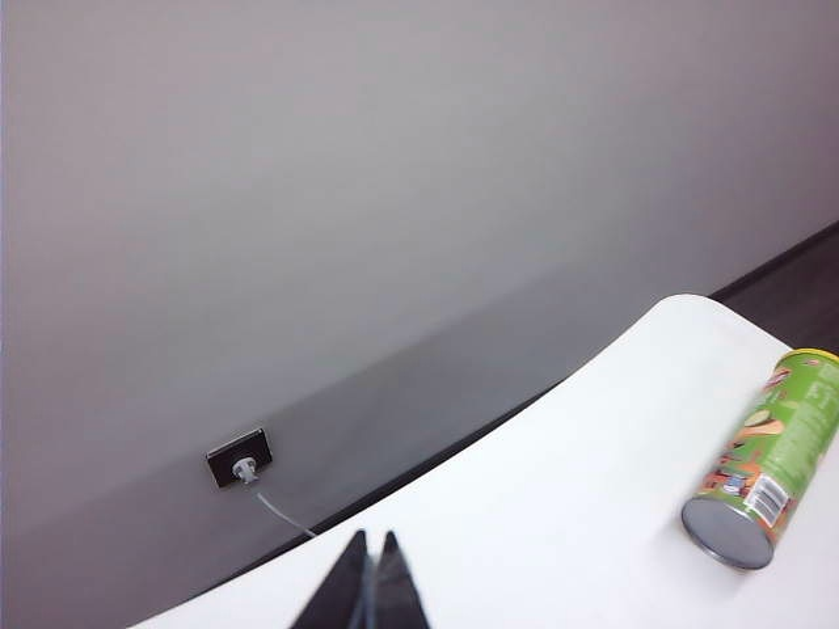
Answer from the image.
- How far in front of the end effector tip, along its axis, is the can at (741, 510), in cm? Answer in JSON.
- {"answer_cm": 24.6}
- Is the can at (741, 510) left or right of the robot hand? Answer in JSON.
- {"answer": "right"}
